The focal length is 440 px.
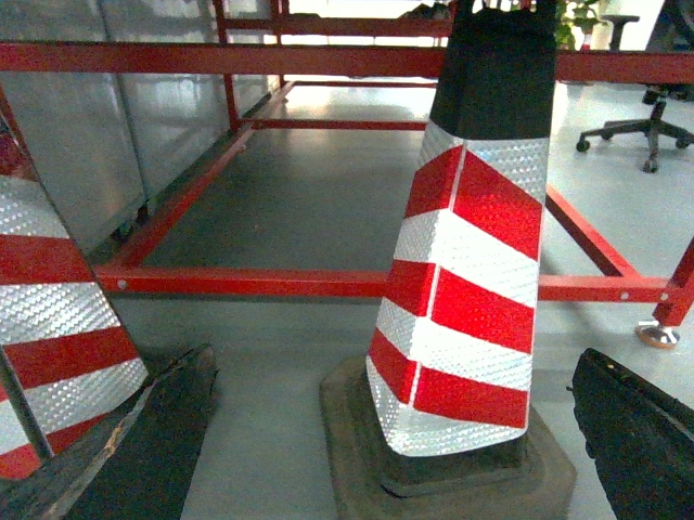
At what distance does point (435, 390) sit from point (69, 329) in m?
0.46

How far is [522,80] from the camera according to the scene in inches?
16.34

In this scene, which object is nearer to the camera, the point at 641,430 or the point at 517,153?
the point at 641,430

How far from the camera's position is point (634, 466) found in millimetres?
79

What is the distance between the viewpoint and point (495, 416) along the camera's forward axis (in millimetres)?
585

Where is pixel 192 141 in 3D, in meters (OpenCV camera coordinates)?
(-0.599, -0.471, 1.593)

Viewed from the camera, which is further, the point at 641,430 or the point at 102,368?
the point at 102,368

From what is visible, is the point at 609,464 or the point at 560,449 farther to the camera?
the point at 560,449

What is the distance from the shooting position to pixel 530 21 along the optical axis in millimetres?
400

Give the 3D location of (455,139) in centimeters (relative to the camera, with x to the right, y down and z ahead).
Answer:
(9.8, -13.0, 43.3)

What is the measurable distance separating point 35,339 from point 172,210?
27.26 inches

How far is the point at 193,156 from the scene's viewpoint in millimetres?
1609

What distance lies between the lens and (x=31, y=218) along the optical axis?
0.49 meters

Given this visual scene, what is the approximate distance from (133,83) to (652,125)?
2.17 meters

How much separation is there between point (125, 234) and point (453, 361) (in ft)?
3.44

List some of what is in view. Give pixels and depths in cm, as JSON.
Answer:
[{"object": "red-and-white striped traffic cone", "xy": [461, 294], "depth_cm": 49.4}]

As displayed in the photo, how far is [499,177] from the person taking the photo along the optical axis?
1.461 ft

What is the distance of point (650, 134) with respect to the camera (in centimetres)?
201.7
